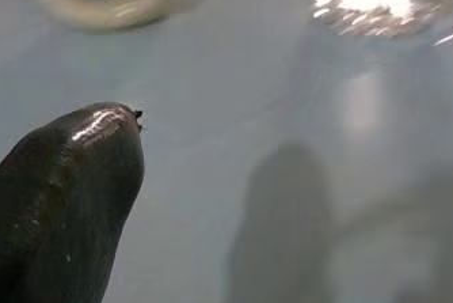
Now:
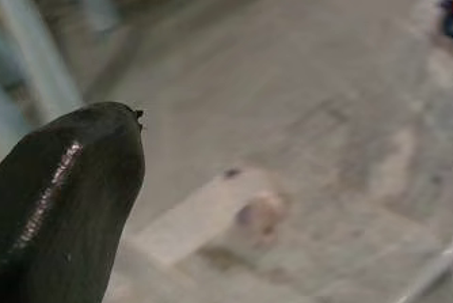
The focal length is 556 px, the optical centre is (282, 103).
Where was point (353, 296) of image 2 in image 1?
out of view
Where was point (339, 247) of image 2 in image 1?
out of view
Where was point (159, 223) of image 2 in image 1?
out of view
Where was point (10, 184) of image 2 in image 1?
on the gripper
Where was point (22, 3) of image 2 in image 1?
out of view
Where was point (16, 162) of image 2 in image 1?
on the gripper
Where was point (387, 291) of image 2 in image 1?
out of view
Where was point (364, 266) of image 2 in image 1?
out of view
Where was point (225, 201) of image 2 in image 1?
out of view
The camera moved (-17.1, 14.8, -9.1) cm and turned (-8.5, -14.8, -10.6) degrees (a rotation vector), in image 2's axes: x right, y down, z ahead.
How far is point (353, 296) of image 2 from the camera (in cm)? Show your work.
In image 1: out of view, so can't triangulate
Depth by eye: about 89.4 cm
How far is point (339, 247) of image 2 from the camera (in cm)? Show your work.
In image 1: out of view, so can't triangulate
Depth by eye: about 95.6 cm
